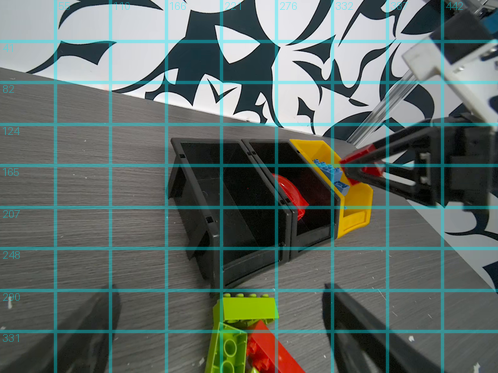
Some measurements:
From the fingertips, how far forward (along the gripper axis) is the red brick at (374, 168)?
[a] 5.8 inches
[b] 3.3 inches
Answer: [a] 5.8 inches
